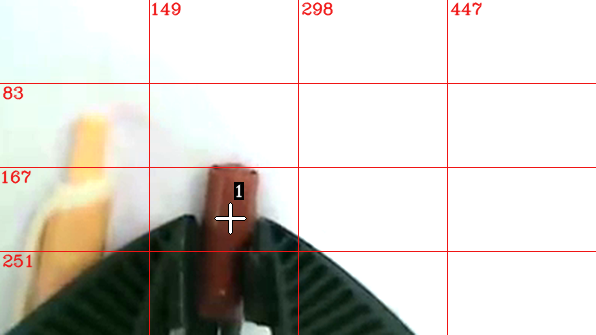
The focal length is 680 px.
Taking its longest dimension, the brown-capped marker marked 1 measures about 3.1 centimetres.
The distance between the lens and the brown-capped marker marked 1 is 13.1 centimetres.
